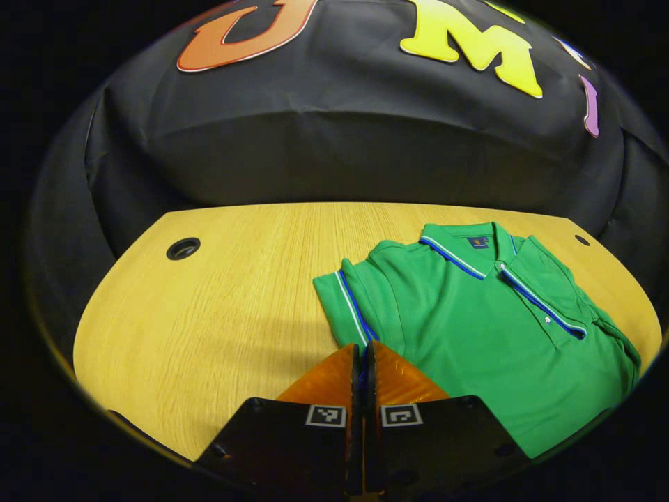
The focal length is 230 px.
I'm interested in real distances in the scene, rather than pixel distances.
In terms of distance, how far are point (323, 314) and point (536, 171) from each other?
547mm

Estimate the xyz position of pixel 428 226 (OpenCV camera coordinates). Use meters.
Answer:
(0.123, -0.036, 0.271)

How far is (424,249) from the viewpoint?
0.240 metres

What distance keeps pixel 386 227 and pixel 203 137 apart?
339mm

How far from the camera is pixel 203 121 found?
253 millimetres

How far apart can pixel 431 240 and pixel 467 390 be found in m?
0.194

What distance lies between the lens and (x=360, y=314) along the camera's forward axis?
0.568 ft

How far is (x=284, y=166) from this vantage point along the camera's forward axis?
0.325m

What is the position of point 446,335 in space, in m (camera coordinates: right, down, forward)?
(0.088, 0.078, 0.152)

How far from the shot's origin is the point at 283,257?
23.4 cm

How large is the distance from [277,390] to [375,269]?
155 millimetres

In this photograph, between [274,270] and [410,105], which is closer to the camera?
[274,270]

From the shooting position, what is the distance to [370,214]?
0.323 meters

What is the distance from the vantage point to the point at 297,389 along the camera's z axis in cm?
8.6

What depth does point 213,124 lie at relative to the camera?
26.1cm

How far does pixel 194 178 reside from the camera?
0.317 meters

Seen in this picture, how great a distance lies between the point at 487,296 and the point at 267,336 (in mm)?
209

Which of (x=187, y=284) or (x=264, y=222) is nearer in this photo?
(x=187, y=284)

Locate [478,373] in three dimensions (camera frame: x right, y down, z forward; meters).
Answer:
(0.105, 0.106, 0.118)

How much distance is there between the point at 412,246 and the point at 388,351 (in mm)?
159

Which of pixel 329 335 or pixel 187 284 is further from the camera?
pixel 187 284

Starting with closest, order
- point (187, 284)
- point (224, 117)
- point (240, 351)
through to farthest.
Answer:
1. point (240, 351)
2. point (187, 284)
3. point (224, 117)

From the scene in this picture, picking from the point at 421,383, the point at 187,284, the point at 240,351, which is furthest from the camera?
the point at 187,284
